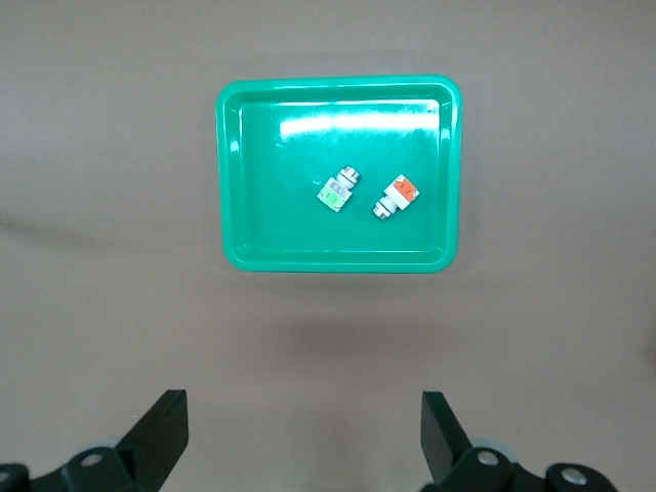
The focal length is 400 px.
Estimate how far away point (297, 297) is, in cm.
60.5
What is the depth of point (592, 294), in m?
0.57
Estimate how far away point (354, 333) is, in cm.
60.7
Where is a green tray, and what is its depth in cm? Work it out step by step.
Position in the image: (288, 133)
Edge pixels: (219, 173), (459, 173)
Size in the image = 459 - 219 = 240 px
Actual size: about 32.9 cm
Depth = focal length * actual size / size in the image = 400 * 32.9 / 240 = 54.8 cm
